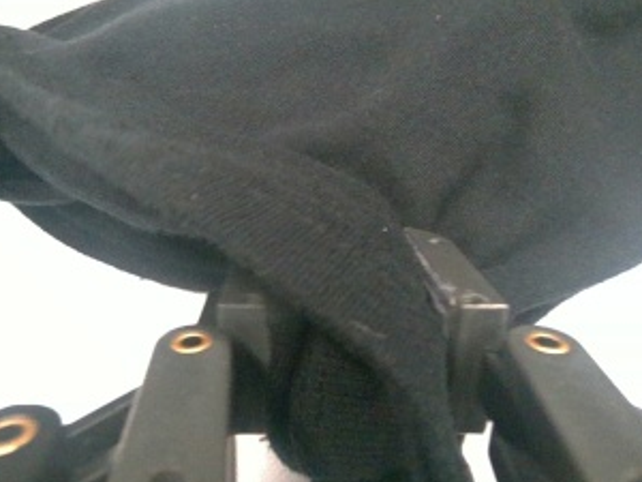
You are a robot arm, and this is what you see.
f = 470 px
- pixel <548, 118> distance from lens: 140 millimeters.
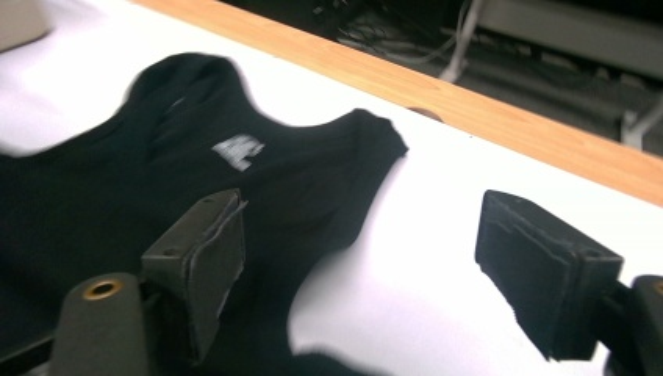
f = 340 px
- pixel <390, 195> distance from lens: 234 millimeters.
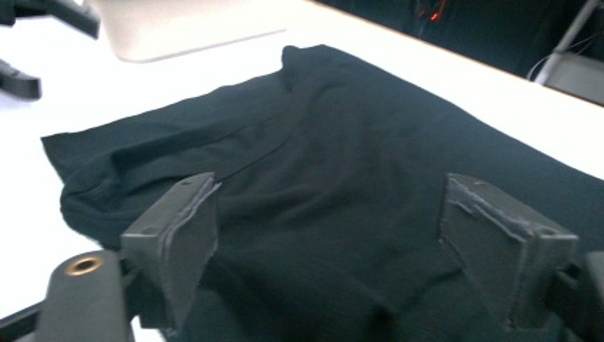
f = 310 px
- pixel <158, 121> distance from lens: 261 millimeters.
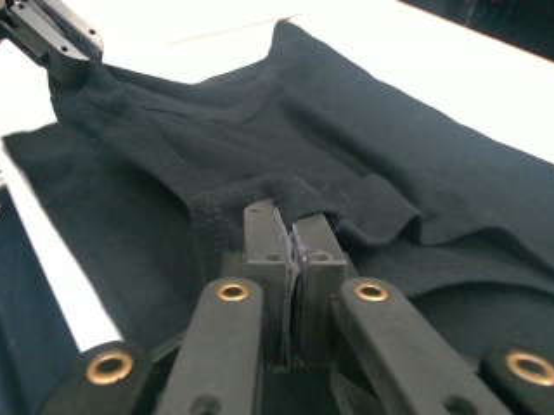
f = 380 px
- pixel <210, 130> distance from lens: 289 millimeters.
